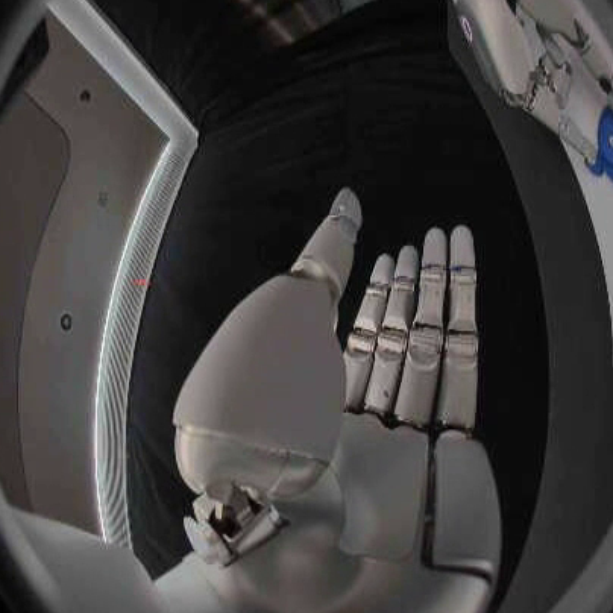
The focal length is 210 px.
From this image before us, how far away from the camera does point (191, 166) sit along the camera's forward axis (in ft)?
4.68

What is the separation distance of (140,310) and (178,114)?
1.36 metres

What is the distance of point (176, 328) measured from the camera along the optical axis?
2.977ft

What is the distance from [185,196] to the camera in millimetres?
1285

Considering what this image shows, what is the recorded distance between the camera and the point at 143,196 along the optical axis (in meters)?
1.14

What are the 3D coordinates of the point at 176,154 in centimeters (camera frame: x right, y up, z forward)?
(-110.5, 99.8, 134.7)

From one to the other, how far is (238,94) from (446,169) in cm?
150.7

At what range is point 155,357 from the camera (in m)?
0.94

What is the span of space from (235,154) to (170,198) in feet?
2.15

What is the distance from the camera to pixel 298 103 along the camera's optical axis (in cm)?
97.9

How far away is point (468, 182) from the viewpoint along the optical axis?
0.48 metres

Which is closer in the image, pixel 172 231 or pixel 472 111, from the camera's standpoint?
pixel 472 111

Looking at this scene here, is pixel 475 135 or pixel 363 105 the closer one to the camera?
pixel 475 135

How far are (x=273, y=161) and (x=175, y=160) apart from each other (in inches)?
43.11

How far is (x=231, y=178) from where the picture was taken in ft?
3.44

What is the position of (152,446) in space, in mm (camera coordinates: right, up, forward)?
(-777, -569, 785)

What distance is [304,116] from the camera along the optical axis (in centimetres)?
91.9

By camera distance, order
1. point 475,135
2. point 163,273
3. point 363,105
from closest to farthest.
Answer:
point 475,135
point 363,105
point 163,273

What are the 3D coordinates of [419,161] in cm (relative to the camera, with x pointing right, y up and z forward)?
(38.5, 39.7, 57.2)

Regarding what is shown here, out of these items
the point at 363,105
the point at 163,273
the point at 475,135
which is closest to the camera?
the point at 475,135

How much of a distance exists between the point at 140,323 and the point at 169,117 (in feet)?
4.43

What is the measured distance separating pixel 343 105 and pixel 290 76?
0.57 m
